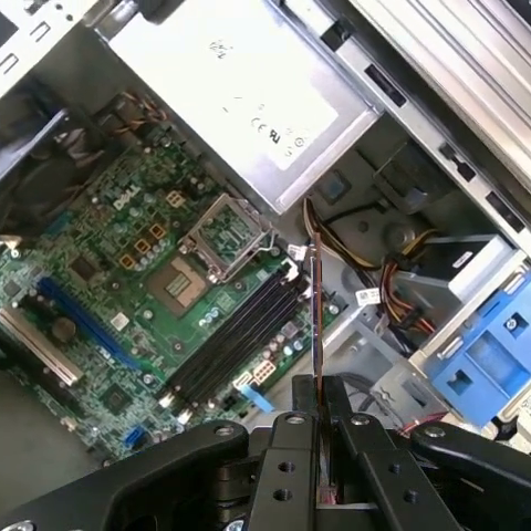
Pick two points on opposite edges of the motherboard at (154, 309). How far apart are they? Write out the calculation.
Real size: about 25.1 cm
Edge pixels: (56, 415), (251, 206)
Size in the image = sqrt((251 - 56)^2 + (415 - 206)^2) = 286 px
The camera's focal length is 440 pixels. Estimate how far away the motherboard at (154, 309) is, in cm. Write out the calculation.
Depth = focal length * real size / size in the image = 440 * 25.1 / 286 = 38.6 cm
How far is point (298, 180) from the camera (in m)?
0.236
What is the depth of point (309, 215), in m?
0.367
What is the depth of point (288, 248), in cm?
38.8
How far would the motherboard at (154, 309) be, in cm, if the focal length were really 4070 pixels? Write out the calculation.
Depth = focal length * real size / size in the image = 4070 * 25.1 / 286 = 357.2 cm
